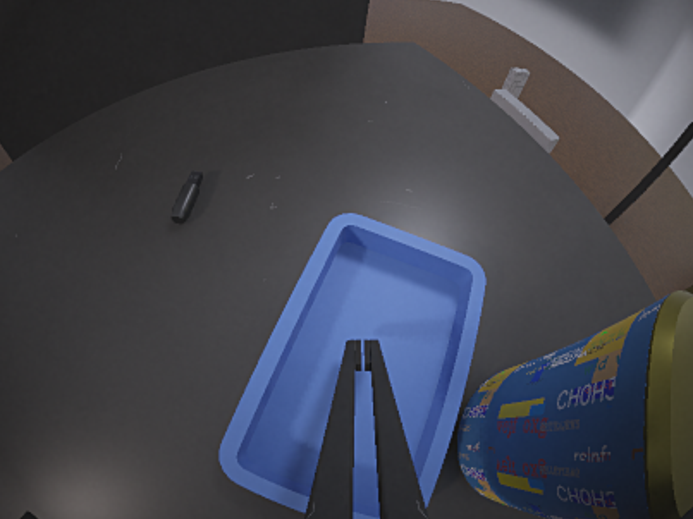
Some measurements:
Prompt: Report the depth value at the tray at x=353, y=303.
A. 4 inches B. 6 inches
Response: B

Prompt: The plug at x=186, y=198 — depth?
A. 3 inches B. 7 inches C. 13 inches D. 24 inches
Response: B

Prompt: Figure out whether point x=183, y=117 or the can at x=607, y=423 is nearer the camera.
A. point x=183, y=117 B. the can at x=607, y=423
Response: B

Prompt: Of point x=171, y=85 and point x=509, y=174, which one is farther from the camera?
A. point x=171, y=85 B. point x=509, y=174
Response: A

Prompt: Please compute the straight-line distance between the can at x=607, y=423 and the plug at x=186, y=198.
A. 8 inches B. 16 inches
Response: A

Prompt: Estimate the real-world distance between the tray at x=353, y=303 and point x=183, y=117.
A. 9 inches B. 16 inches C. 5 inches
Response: A

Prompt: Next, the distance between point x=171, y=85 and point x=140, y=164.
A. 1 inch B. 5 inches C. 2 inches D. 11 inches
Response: B

